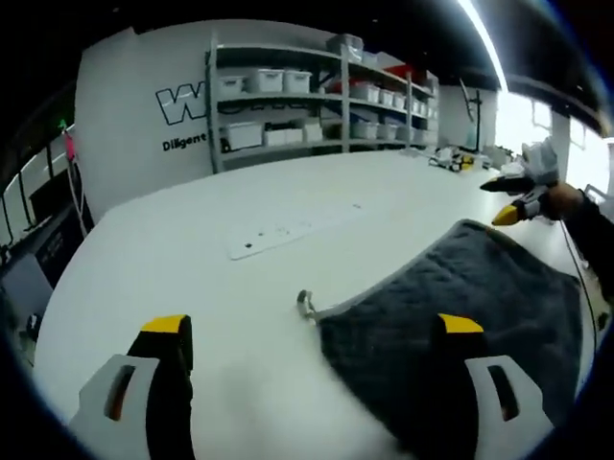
**Question:** If I'm looking through this camera, how far away is the grey towel at pixel (460, 297)? Use mm. Digits only.
**Answer:** 164

**Question:** Now find how far the tabletop at pixel (222, 278) is from the grey towel at pixel (460, 297). Use mm. Digits only.
**Answer:** 276

**Question:** Need to know if the tabletop at pixel (222, 278) is further from the camera than the shelves at pixel (326, 97).
**Answer:** no

**Question:** Depth check: which is nearer the camera, the point at (267, 215) or the point at (366, 57)?
**Answer:** point at (267, 215)

**Question:** what depth is the point at (304, 85) at
Use mm. Digits only.
**Answer:** 1745

**Question:** Depth of the point at (366, 299) from the viewer? Use mm. Digits only.
**Answer:** 185

**Question:** Tell me the distance from the viewpoint to the point at (271, 384). Use mm. Digits only.
**Answer:** 120

**Question:** Give me the range from the camera to the point at (285, 77). Use mm. Digits only.
**Answer:** 1608

